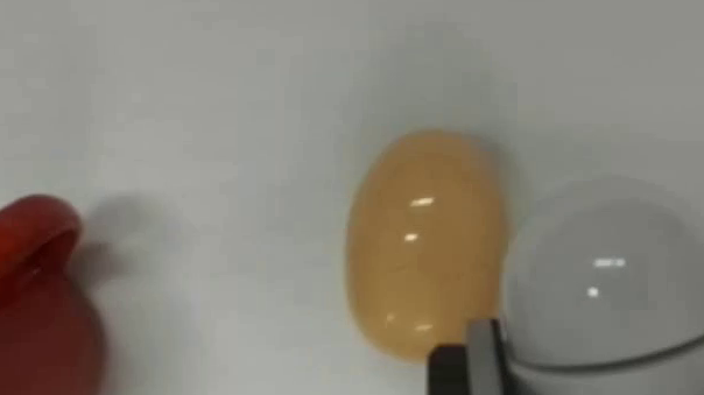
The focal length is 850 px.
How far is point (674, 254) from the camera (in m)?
0.157
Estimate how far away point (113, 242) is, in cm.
26.1
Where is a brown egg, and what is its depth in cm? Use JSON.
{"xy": [424, 248], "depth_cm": 21.7}
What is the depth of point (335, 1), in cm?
23.8
